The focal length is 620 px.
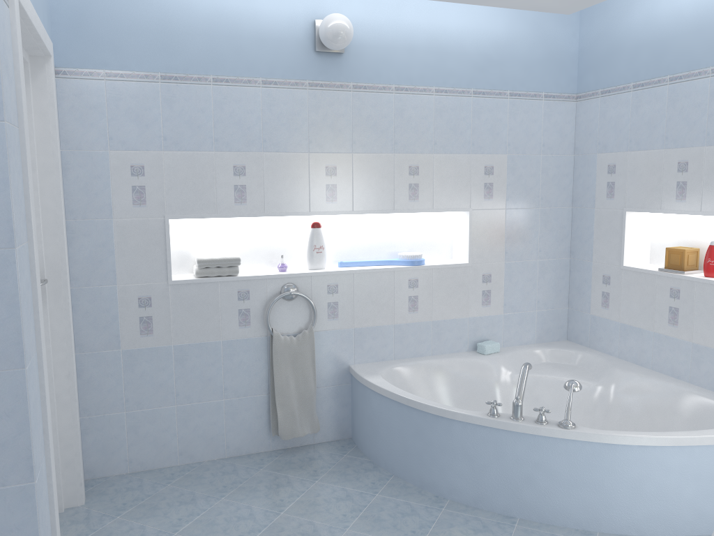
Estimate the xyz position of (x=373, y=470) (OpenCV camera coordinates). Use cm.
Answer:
(9, 107, 326)

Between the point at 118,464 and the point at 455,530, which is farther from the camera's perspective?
the point at 118,464

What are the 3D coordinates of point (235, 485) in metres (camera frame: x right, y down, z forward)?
(-0.61, 1.09, 3.11)

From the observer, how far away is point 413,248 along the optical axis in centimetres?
387

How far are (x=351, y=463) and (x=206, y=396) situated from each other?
0.86 meters

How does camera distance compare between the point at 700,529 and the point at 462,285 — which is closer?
the point at 700,529

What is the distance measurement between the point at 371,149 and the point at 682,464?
7.11 ft

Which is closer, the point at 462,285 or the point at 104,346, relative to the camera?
the point at 104,346

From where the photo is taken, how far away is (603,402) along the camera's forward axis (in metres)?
3.44

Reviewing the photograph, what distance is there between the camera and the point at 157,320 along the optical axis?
3.20 metres

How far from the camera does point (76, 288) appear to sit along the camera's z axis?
305 centimetres

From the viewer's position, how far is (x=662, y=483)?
260cm

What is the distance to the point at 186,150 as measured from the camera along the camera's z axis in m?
3.15

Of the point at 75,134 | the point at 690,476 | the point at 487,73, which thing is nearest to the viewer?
the point at 690,476

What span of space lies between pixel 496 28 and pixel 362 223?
4.61 feet

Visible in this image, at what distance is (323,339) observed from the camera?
3535 millimetres

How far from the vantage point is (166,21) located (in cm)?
304

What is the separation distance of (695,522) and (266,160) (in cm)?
262

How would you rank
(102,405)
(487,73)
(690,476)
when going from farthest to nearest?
(487,73) > (102,405) > (690,476)

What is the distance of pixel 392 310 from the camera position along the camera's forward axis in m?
3.67

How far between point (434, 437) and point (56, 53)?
8.33ft

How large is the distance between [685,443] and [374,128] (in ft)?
7.15

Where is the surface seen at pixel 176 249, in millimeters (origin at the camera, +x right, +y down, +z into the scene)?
(-988, -101, 3377)
